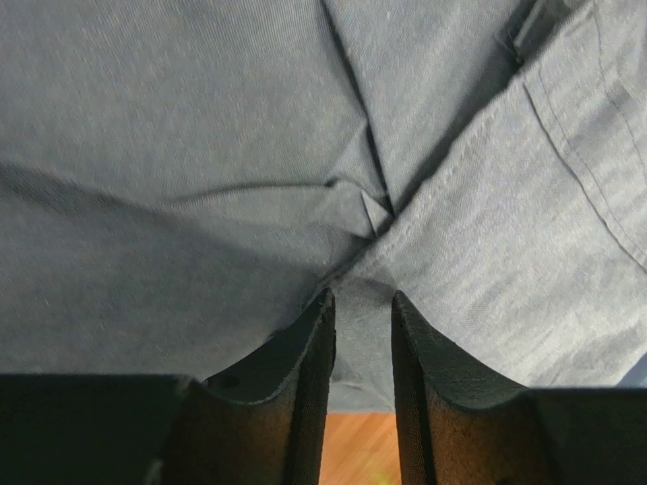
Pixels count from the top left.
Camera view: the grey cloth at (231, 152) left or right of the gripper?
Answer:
left
